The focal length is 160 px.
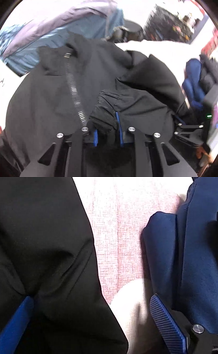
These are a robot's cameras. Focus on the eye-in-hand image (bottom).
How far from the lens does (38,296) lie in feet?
0.35

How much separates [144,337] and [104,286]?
0.06m

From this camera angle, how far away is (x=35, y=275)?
10.7 cm

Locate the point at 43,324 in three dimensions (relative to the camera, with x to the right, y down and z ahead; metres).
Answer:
(-0.047, 0.044, 0.107)

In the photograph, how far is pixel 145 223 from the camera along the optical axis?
0.16 metres

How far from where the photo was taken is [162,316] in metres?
0.10

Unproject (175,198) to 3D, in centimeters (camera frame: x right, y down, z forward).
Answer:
(8.6, -8.2, 18.0)

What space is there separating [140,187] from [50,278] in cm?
13.5

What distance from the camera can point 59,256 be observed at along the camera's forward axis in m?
0.11

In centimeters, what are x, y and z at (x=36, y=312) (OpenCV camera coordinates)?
(-5.1, 3.5, 10.6)

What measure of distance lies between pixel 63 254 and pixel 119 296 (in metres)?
0.06

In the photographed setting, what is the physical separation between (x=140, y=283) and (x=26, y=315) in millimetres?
97

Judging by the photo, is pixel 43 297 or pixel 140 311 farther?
pixel 140 311

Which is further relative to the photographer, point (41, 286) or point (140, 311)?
point (140, 311)

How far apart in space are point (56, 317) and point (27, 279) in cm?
3.5

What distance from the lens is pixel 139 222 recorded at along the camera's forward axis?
15.4cm

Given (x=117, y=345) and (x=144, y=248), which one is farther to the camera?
(x=144, y=248)

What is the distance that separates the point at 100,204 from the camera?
5.65 inches

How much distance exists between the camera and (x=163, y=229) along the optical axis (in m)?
0.13

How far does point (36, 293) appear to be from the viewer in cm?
10.8

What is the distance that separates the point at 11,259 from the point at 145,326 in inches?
4.93
